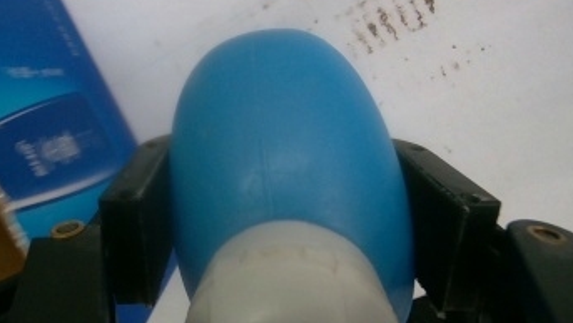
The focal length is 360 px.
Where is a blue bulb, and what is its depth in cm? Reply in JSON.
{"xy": [284, 156], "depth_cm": 7.5}
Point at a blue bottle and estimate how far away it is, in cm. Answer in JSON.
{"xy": [289, 191], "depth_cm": 7.3}
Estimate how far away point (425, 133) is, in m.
0.298
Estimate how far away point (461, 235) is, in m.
0.072
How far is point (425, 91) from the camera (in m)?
0.290
